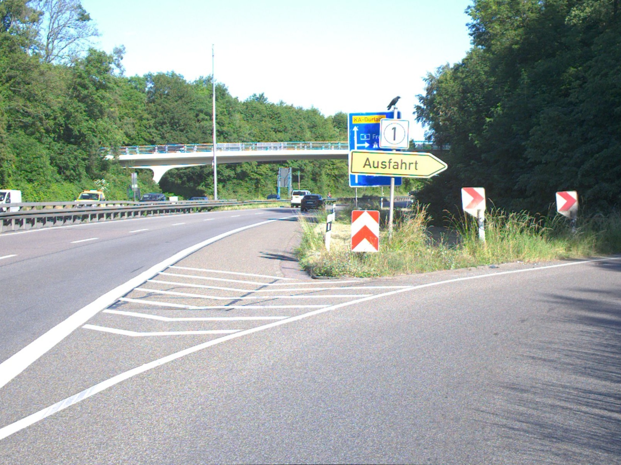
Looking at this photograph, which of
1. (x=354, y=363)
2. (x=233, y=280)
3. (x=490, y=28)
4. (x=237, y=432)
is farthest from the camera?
(x=490, y=28)

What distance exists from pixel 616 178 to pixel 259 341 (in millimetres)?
38425

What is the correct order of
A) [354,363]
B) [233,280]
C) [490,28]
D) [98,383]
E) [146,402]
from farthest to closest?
[490,28], [233,280], [354,363], [98,383], [146,402]

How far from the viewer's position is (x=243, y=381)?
1103 cm

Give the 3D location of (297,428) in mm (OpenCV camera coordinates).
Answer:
(-87, 1327, 9042)

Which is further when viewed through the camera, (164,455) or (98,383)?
(98,383)

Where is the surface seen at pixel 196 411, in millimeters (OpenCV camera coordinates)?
(-810, 1275, 9508)

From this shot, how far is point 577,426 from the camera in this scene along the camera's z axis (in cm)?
955

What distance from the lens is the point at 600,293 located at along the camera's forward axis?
22308 mm

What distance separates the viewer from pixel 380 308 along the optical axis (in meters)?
18.1

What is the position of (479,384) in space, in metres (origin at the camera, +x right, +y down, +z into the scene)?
(1.46, 1.31, 11.47)

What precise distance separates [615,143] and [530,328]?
33.3m

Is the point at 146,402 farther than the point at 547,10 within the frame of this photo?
No

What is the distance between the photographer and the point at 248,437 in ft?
28.4

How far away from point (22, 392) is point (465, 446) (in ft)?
11.9

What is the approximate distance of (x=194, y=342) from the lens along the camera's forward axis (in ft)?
44.8

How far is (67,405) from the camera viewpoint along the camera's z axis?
963cm

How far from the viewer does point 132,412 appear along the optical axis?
9447 mm

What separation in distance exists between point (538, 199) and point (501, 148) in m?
9.68

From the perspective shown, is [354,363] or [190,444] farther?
[354,363]

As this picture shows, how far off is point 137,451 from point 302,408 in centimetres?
202

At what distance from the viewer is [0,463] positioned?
24.8ft

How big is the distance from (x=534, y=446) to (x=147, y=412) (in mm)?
2725
